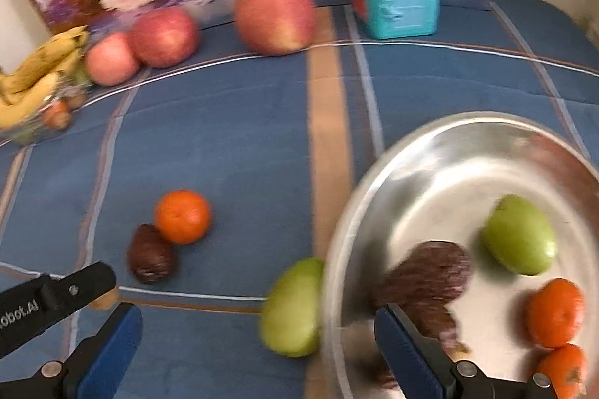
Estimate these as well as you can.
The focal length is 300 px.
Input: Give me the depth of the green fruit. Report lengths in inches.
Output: Around 5.5 inches
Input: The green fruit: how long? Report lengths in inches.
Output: Around 1.8 inches
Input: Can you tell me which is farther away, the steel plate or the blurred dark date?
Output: The steel plate
